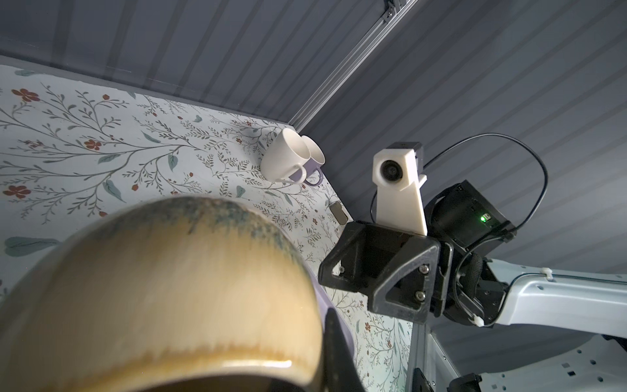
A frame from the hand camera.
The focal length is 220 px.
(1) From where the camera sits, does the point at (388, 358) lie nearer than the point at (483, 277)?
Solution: No
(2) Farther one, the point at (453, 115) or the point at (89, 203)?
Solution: The point at (453, 115)
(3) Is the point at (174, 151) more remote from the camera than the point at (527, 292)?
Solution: Yes
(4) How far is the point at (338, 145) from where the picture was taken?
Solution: About 77.2cm
